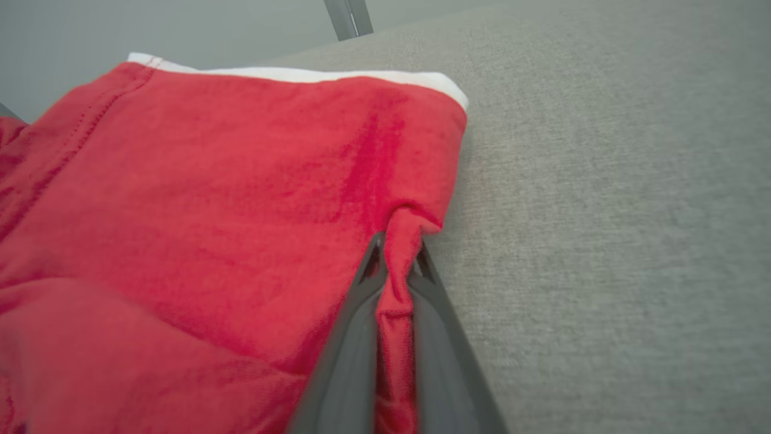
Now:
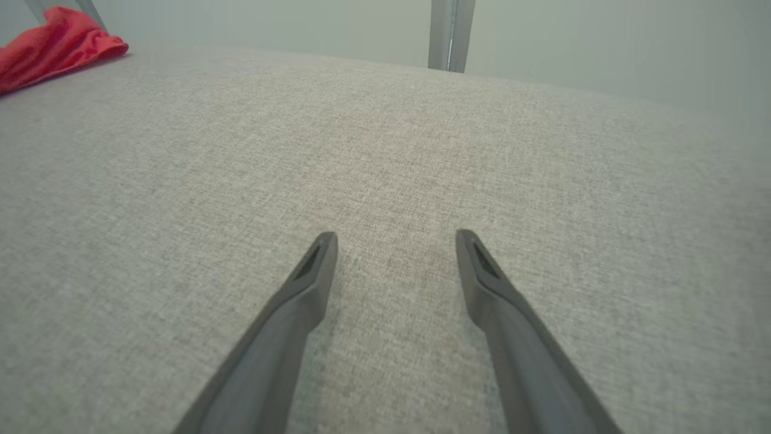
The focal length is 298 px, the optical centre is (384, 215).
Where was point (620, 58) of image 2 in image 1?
out of view
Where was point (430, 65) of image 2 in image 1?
[342, 42]
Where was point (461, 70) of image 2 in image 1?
[370, 30]
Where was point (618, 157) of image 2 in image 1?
[480, 52]
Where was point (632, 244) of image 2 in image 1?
[490, 109]
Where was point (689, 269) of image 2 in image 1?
[535, 109]
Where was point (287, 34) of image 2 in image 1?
[202, 65]
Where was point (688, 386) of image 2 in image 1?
[536, 182]
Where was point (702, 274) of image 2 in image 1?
[545, 109]
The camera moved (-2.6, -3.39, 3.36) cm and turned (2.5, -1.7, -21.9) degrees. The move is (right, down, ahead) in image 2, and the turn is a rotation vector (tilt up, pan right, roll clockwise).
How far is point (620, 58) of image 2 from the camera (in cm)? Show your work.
Match in image 1: out of view, so can't triangulate
Estimated depth ~ 45.7 cm
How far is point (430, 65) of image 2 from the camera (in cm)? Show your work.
Match in image 1: (342, 42)
Lens distortion: small
Corrected for the turn = (342, 42) rotated by (-2.5, 1.7, 21.9) degrees = (415, 57)
Parallax in x = 415 - 430 = -15 px
Pixels from centre = 415 - 384 = 31 px
Depth = (focal length * move right - pixels from centre * move ahead) / parallax = (298 * (-2.6) - 31 * 3.36) / (-15) = (-774.8 - 104.16) / (-15) = -878.96 / (-15) = 58.6 cm
